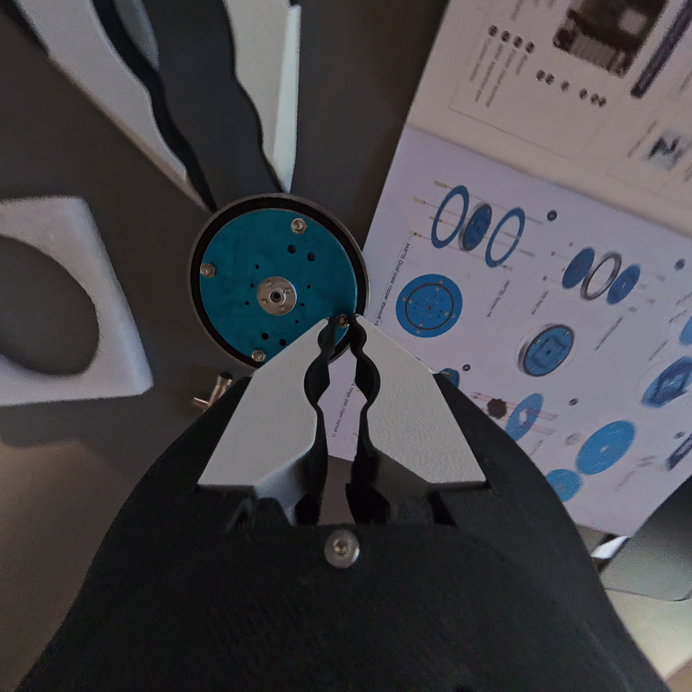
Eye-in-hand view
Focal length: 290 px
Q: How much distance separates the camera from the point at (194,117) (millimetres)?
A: Approximately 144 mm
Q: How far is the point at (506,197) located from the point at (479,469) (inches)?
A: Approximately 5.8 in
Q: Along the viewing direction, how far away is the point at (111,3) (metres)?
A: Approximately 0.088 m
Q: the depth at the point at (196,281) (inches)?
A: Approximately 5.9 in
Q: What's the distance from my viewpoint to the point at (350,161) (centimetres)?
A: Approximately 15.0 cm
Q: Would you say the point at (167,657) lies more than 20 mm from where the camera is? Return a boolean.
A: True
